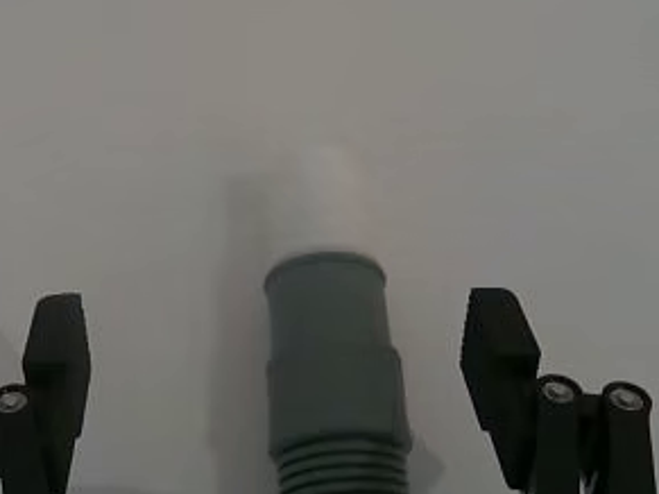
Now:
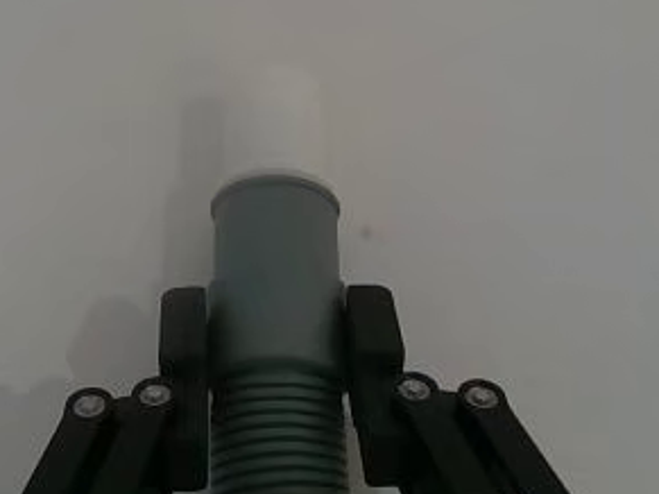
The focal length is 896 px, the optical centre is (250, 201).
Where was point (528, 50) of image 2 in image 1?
[525, 114]
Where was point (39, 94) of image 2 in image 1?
[68, 176]
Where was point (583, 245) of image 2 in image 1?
[587, 298]
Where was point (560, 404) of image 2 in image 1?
hidden
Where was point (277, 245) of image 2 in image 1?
[307, 319]
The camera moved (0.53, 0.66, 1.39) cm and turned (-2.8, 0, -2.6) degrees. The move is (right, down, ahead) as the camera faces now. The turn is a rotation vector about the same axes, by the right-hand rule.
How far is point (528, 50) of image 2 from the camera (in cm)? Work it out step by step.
In image 1: (525, 114)
Lens distortion: small
Corrected for the turn = (525, 114) rotated by (2.8, 0, 2.6) degrees = (531, 82)
Parallax in y = 82 - 50 = 32 px
Pixels from centre = 82 - 201 = -119 px
Depth = (focal length * move down - pixels from centre * move ahead) / parallax = (896 * 0.66 - (-119) * 1.39) / 32 = (591.36 - (-165.41)) / 32 = 756.77 / 32 = 23.6 cm
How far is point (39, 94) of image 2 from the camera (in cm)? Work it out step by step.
In image 1: (68, 176)
Lens distortion: small
Corrected for the turn = (68, 176) rotated by (2.8, 0, 2.6) degrees = (70, 124)
Parallax in x = 70 - 39 = 31 px
Pixels from centre = 70 - 250 = -180 px
Depth = (focal length * move right - pixels from centre * move ahead) / parallax = (896 * 0.53 - (-180) * 1.39) / 31 = (474.88 - (-250.2)) / 31 = 725.08 / 31 = 23.4 cm
